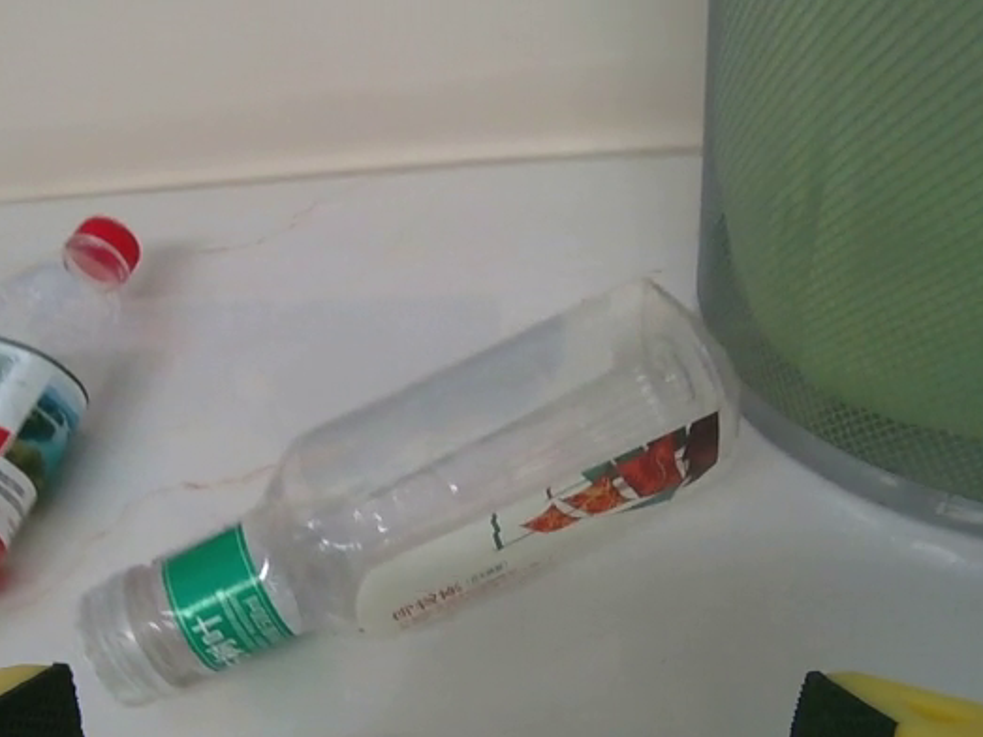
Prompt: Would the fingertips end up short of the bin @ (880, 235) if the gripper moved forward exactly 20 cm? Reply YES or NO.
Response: NO

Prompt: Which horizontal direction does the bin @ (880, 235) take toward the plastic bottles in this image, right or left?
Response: Left

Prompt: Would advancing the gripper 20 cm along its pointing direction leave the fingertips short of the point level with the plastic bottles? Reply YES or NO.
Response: NO

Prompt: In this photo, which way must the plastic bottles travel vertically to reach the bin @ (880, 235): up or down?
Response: Up

